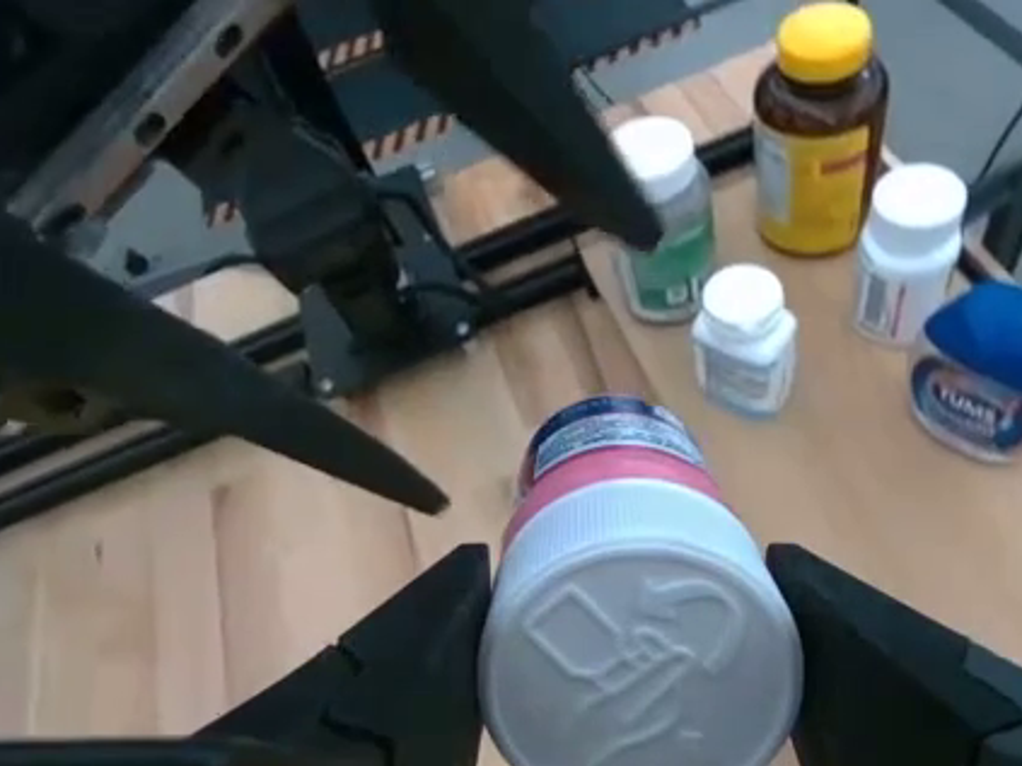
If the photo were flipped horizontally, which side would the amber yellow-capped bottle at pixel (822, 88) be on, right or left?
Options: right | left
Answer: left
If pixels are streamed from the bottom row upward, does the amber yellow-capped bottle at pixel (822, 88) arrive after the white bottle at pixel (909, 242)?
Options: yes | no
Answer: yes
